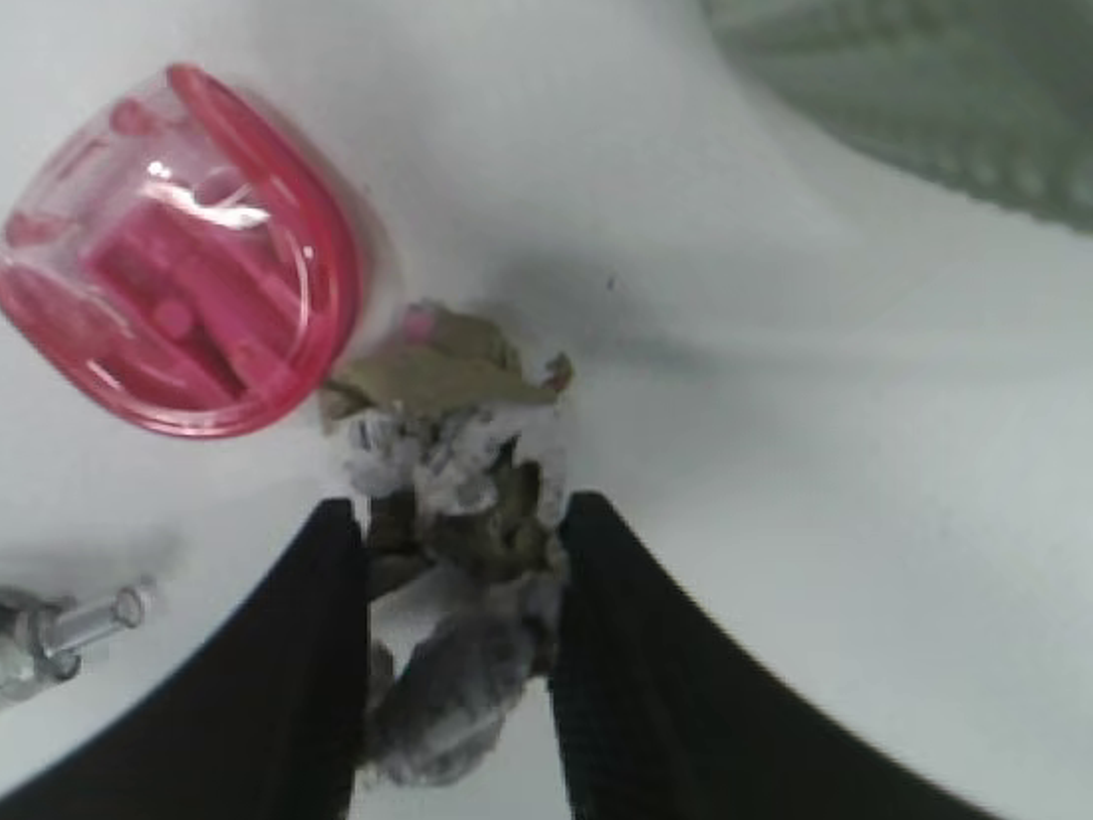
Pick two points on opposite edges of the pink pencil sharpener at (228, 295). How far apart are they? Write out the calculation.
Real size ≈ 4.1 cm
Edge pixels: (52, 154), (327, 374)
Size in the image = sqrt((327 - 52)^2 + (374 - 154)^2) = 352 px
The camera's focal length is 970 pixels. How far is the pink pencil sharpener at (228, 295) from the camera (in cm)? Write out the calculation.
Depth = focal length * real size / size in the image = 970 * 4.1 / 352 = 11.3 cm
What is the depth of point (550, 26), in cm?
12.2
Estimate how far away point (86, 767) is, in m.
0.067
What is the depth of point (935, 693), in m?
0.134
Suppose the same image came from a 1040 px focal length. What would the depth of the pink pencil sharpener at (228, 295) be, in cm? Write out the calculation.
Depth = focal length * real size / size in the image = 1040 * 4.1 / 352 = 12.1 cm
